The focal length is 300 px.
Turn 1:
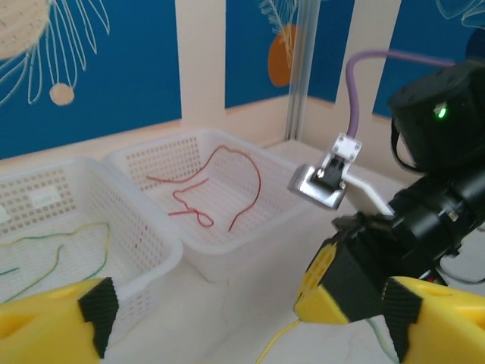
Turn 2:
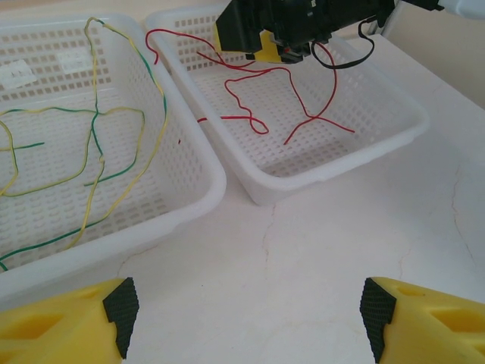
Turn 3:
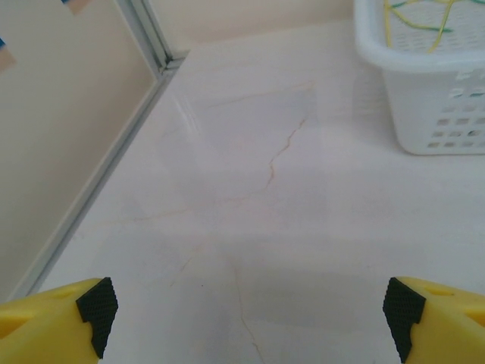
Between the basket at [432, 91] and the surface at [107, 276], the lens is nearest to the basket at [432, 91].
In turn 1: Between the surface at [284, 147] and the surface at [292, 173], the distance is 34 centimetres.
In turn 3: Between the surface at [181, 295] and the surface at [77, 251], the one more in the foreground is the surface at [181, 295].
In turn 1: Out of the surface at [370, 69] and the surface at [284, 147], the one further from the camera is the surface at [284, 147].
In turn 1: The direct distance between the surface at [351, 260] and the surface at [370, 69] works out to 65 centimetres.
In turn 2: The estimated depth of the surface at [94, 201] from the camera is 34 centimetres.
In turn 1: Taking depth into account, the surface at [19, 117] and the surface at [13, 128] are 2 centimetres apart.
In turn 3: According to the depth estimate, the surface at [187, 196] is 27 centimetres from the camera.
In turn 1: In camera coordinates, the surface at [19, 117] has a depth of 46 centimetres.
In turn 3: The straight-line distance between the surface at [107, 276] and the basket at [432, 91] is 27 centimetres.
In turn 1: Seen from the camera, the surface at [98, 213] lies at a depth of 52 centimetres.
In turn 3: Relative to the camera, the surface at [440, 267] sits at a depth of 18 centimetres.
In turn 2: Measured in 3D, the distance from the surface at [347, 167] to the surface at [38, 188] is 34 centimetres.
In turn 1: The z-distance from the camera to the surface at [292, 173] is 54 centimetres.
